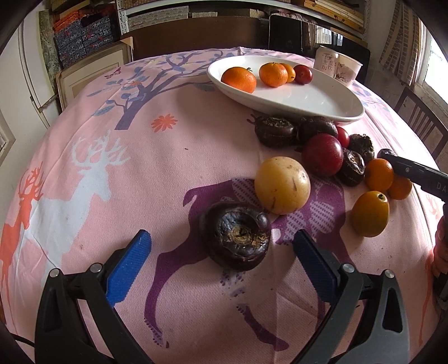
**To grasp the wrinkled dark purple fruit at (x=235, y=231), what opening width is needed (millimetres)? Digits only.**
42

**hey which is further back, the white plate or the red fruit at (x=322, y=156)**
white plate

